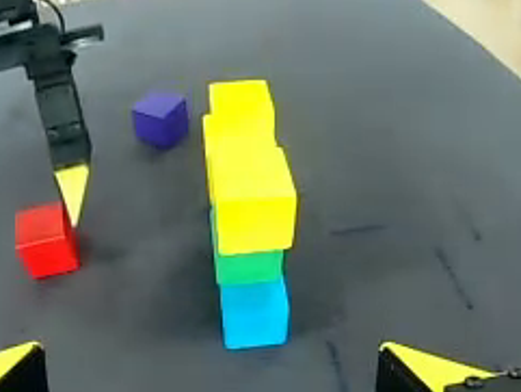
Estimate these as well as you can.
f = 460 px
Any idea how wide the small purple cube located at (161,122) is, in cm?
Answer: The real-world width of the small purple cube located at (161,122) is close to 4.2 cm.
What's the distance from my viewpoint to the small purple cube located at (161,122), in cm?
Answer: The distance between the lens and the small purple cube located at (161,122) is 32.7 cm.
